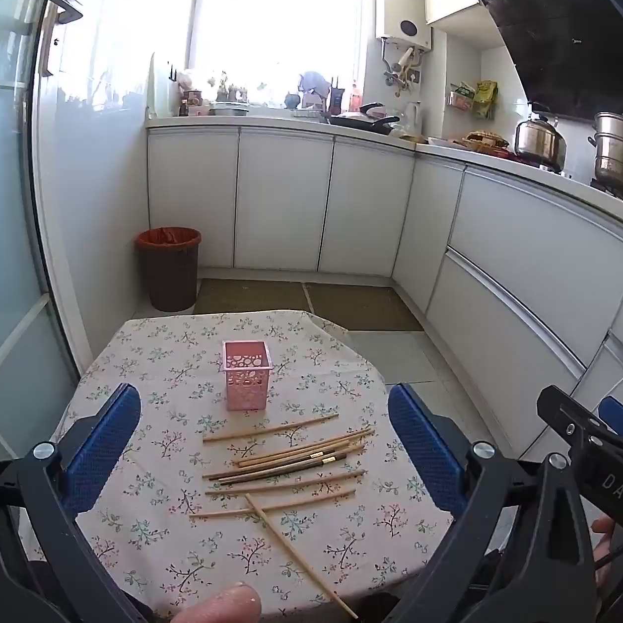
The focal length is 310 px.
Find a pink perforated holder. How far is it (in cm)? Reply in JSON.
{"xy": [247, 359], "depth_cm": 52.8}
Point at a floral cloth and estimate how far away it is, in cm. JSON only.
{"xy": [364, 541], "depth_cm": 30.4}
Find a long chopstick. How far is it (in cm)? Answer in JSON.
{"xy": [316, 420], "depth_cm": 50.0}
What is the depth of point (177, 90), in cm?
138.5
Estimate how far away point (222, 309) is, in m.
1.284
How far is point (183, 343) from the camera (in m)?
0.657
